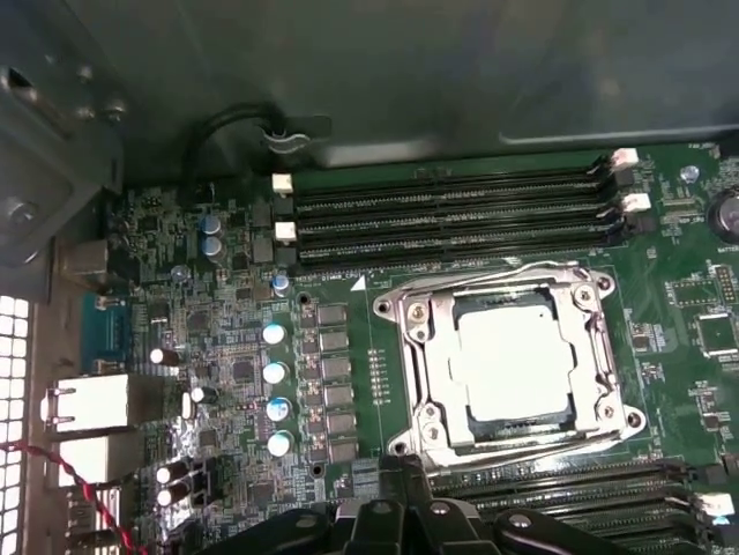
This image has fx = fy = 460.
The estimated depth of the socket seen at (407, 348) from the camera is eighteen centimetres.
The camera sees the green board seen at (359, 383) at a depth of eighteen centimetres.
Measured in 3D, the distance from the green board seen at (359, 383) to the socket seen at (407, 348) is two centimetres.
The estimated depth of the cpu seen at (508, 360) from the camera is eighteen centimetres.
